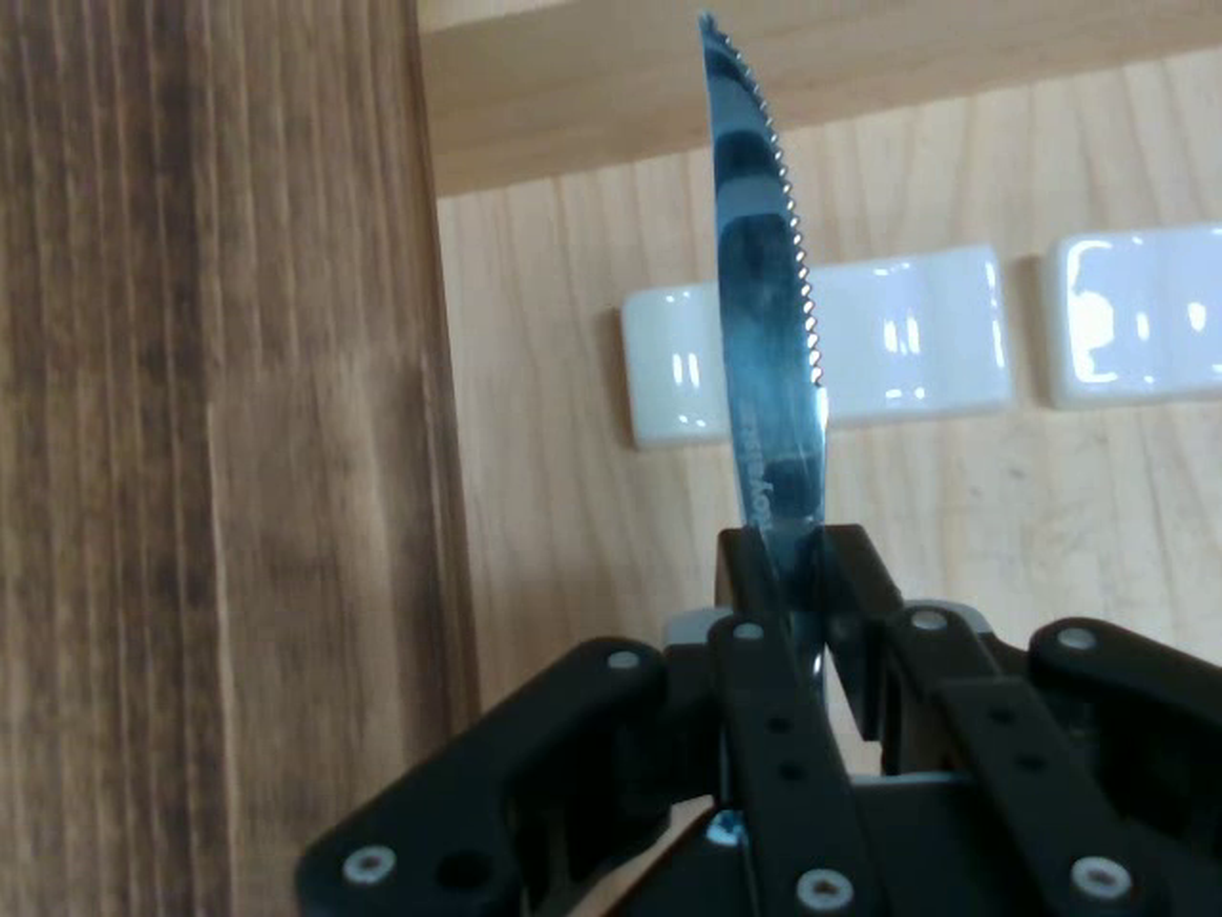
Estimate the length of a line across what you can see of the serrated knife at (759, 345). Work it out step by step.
Physical size ≈ 1.6 cm
Endpoints: (725, 349), (818, 340)
Apparent size = √((818 − 725)² + (349 − 340)²) = 93 px
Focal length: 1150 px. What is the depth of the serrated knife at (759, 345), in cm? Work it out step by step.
Distance from the camera = focal length × physical size / apparent size = 1150 × 1.6 / 93 = 19.8 cm
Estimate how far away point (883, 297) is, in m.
0.315
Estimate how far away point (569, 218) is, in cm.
35.7
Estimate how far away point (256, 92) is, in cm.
26.0
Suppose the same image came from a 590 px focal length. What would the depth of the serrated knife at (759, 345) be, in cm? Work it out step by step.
Distance from the camera = focal length × physical size / apparent size = 590 × 1.6 / 93 = 10.2 cm
